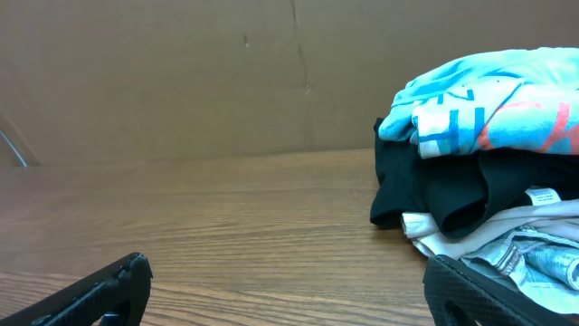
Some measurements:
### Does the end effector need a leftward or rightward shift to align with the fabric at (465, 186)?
right

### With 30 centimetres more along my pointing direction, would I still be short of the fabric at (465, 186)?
No.

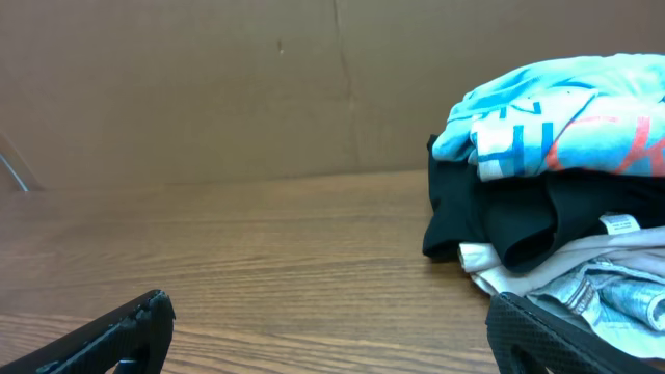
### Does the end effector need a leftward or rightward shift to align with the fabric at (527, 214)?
right

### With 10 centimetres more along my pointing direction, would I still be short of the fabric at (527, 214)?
Yes.

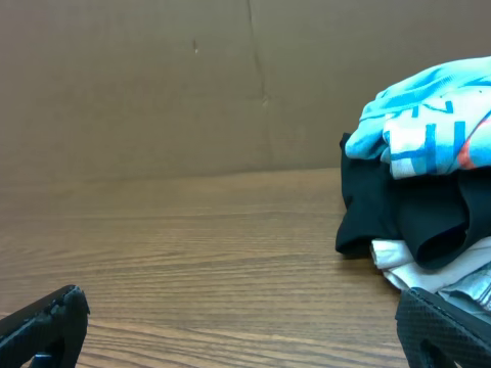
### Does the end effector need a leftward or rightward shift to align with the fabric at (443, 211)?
right

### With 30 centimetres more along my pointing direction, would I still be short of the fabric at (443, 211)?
No.

